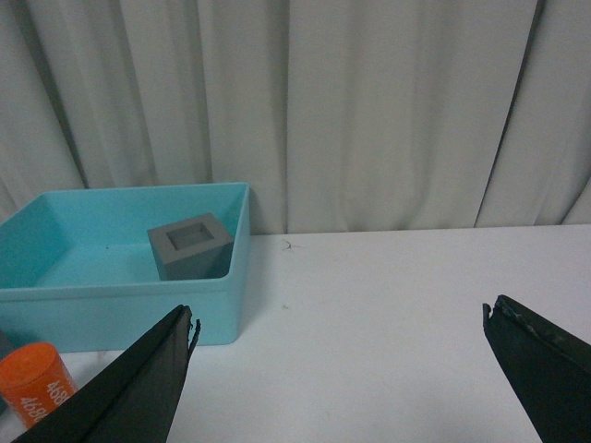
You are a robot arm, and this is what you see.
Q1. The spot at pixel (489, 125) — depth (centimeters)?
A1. 52.2 centimeters

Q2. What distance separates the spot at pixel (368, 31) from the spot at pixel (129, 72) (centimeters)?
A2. 31.9 centimeters

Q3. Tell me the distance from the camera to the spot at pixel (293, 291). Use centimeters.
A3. 50.5 centimeters

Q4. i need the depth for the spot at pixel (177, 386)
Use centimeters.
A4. 9.1 centimeters

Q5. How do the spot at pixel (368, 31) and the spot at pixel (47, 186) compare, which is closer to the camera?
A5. the spot at pixel (368, 31)

